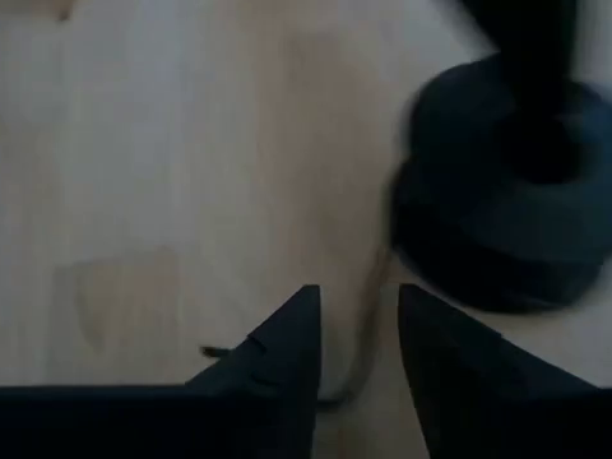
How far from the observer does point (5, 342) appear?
0.384ft

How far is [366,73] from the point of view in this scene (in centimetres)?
17.1

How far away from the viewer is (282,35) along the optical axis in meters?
0.185

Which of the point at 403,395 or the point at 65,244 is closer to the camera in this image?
the point at 403,395

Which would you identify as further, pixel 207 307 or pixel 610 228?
pixel 207 307

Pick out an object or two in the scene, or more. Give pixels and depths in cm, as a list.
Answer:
- coil (522,191): 9.7 cm

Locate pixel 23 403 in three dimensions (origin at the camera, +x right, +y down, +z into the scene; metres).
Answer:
(-0.024, 0.015, 0.035)

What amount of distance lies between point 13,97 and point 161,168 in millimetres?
76

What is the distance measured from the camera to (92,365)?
0.371 ft

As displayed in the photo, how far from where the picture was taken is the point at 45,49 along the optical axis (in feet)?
0.605

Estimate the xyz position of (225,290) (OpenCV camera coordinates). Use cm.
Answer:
(-2.4, 1.8, 12.3)

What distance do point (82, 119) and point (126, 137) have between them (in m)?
0.021

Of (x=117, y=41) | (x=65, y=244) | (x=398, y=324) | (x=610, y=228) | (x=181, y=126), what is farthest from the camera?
(x=117, y=41)

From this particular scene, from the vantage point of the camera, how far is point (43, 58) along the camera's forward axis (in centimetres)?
18.1

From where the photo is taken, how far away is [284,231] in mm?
133

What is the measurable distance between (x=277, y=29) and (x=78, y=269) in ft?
0.430

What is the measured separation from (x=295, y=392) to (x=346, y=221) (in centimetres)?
7.6

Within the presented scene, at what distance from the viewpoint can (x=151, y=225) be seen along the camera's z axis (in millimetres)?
136
